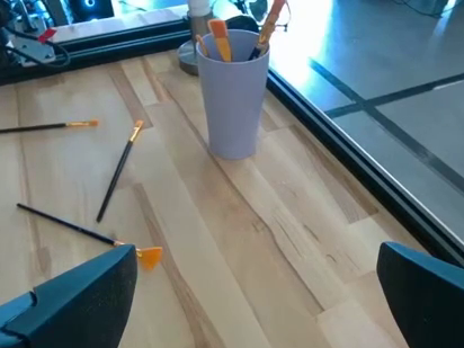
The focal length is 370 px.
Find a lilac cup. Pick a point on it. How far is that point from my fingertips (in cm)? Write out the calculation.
Where the fingertips would meet: pixel (267, 262), depth: about 10.9 cm
Lilac cup: pixel (233, 96), depth: about 37.8 cm
Forward = object depth - fingertip depth = 37.8 - 10.9 = 26.9 cm
Right of the fingertips: about -0.9 cm
Down from the fingertips: about -12.5 cm
Total distance = sqrt(forward^2 + right^2 + down^2) = sqrt(26.9^2 + (-0.9)^2 + (-12.5)^2) = 29.7 cm
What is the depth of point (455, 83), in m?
2.154
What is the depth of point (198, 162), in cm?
44.5
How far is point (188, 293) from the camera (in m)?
0.328
